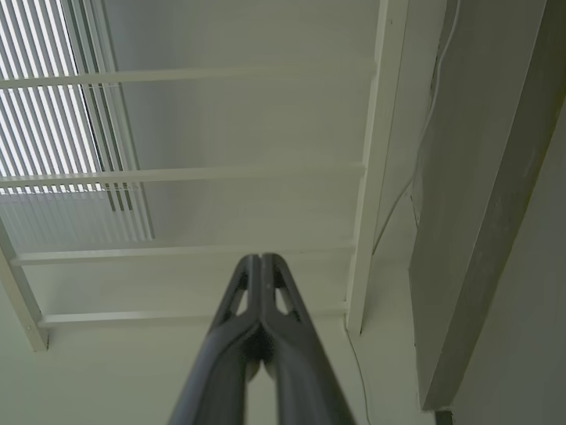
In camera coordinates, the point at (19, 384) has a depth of 89 cm.
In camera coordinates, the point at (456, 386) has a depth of 91 cm.
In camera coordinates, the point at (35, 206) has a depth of 94 cm.
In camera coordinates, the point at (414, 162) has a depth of 98 cm.
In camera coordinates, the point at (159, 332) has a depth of 96 cm.
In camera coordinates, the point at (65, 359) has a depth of 92 cm.
